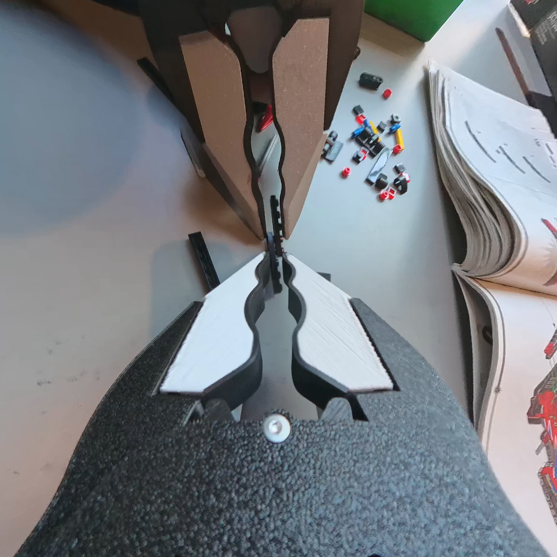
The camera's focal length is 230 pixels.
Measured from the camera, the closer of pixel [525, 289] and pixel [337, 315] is pixel [337, 315].
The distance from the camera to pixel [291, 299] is 11 cm.
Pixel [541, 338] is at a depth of 17 cm.
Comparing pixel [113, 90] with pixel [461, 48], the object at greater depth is pixel [461, 48].
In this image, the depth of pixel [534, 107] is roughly 33 cm.
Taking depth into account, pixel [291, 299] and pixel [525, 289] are 21 cm apart.
